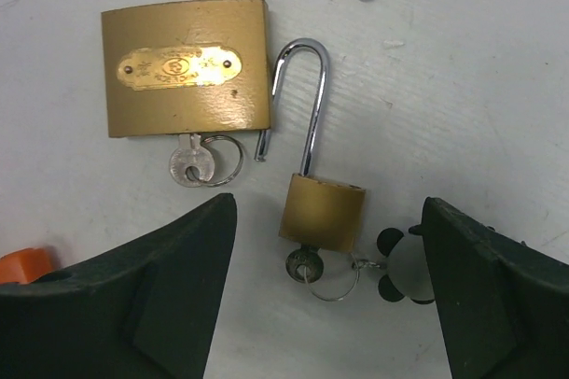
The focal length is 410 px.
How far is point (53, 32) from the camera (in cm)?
17.1
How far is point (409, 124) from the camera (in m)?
0.167
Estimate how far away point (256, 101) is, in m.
0.154
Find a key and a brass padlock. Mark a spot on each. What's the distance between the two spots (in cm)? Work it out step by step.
Key: at (191, 164), depth ≈ 16.4 cm
Brass padlock: at (323, 208), depth ≈ 15.8 cm
Offset in the image plane ≈ 5.6 cm
Depth offset = 16.4 - 15.8 = 0.6 cm
Total distance = √(offset in the image plane² + depth offset²) = √(5.6² + 0.6²) = 5.6 cm
